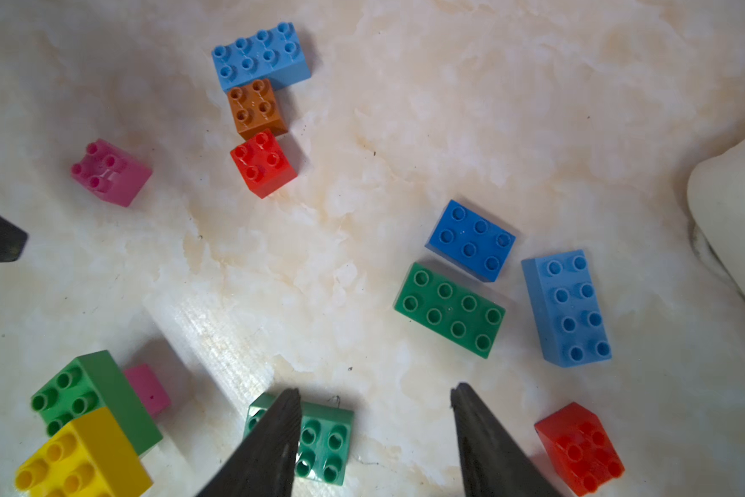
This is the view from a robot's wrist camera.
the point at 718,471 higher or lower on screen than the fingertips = lower
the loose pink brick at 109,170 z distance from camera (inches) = 7.9
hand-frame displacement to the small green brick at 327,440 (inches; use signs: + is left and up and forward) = 1.2, -3.4, 1.6
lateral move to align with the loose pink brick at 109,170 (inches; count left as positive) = 7.5
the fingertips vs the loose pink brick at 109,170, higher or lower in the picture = lower
